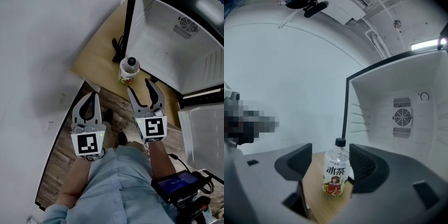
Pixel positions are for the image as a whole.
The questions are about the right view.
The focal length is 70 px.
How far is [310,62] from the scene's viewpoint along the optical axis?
1.874 feet

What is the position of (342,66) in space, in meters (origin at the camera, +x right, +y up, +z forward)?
(0.111, 0.660, 0.858)

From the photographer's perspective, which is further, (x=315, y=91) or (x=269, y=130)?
(x=315, y=91)

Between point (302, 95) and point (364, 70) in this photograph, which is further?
point (302, 95)

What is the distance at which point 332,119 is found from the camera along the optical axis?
2.379 feet

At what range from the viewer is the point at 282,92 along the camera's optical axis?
42.9cm

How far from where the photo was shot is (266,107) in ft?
1.164

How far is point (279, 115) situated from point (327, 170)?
52.1cm

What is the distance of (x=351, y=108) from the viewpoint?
0.916 ft

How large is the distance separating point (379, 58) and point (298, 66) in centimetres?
336.6

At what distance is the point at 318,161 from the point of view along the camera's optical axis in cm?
35.4

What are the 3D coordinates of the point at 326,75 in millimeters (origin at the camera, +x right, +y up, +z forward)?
(-105, 421, 686)

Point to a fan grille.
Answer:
(402, 116)

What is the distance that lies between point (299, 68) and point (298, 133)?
613mm

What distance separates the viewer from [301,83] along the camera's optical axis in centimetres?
52.5

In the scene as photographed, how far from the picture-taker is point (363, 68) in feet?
4.118

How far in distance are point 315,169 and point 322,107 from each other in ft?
1.686

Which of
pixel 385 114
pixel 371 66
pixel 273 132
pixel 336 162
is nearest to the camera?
pixel 336 162

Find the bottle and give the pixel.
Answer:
(335, 175)
